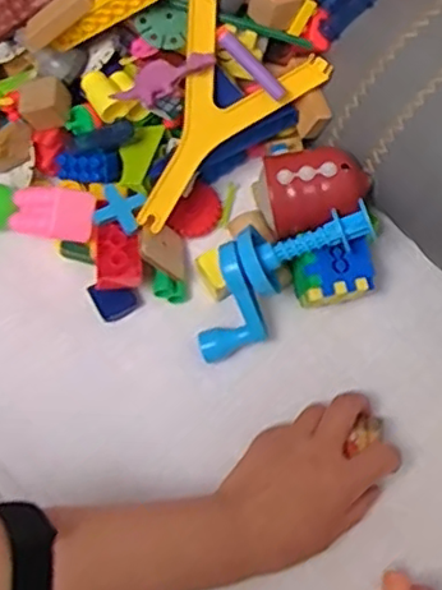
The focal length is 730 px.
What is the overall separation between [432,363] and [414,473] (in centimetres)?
7.9

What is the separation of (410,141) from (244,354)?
0.20 meters

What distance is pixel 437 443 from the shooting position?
1.752 feet

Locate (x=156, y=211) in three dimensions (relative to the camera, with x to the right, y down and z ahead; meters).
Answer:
(-0.047, -0.063, 0.541)

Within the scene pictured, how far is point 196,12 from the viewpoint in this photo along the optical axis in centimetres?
51.8

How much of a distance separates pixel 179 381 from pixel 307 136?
212 millimetres

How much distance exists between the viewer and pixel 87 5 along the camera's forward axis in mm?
528

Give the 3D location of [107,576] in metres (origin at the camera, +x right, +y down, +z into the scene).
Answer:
(-0.058, 0.144, 0.420)

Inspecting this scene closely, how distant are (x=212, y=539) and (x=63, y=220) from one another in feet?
0.77

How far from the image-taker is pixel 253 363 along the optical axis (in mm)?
556

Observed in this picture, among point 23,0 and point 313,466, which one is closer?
point 313,466

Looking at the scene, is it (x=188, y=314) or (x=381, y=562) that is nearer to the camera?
(x=381, y=562)

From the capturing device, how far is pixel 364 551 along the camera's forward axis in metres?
0.51

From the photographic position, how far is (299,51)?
56.5 cm

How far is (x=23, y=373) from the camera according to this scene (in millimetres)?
565

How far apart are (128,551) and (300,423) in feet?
0.47

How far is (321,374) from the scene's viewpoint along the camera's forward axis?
55.3 cm

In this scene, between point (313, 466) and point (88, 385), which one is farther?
point (88, 385)

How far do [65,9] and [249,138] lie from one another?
6.71 inches

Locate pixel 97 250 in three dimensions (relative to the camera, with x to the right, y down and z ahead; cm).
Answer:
(-9.1, -3.4, 54.8)

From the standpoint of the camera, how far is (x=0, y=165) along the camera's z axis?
1.980 ft
